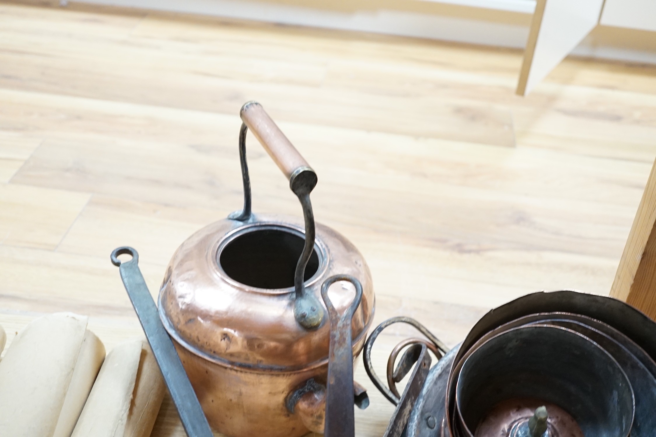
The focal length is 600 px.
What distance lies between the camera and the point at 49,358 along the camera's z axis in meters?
0.59

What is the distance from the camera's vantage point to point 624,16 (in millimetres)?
1572

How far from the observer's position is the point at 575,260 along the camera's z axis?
3.39ft

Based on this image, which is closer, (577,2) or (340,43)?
(577,2)

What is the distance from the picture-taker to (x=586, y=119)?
1.42 metres

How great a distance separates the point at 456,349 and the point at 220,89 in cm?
102

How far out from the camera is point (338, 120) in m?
1.35

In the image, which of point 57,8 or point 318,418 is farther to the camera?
point 57,8

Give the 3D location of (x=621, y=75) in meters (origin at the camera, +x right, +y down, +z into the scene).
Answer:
(0.78, -0.38, 1.62)

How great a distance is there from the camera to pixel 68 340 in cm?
62

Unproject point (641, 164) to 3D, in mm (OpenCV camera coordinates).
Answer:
(663, -113, 1278)

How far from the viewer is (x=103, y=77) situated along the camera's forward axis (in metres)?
1.43

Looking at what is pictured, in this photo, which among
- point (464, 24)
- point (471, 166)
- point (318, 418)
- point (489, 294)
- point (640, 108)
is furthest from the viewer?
point (464, 24)

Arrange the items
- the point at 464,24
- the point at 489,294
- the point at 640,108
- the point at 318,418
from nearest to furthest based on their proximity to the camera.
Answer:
the point at 318,418
the point at 489,294
the point at 640,108
the point at 464,24

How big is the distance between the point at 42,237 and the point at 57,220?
5 centimetres

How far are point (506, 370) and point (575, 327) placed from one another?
72mm

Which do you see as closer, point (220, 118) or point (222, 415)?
point (222, 415)

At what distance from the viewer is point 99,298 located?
0.90m

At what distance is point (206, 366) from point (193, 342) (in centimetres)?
3

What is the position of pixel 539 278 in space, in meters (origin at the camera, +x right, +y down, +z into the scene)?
(0.35, 0.10, 0.99)

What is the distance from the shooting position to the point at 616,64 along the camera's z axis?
5.48ft

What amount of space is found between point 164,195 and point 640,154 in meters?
1.00

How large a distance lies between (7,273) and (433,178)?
0.77 metres
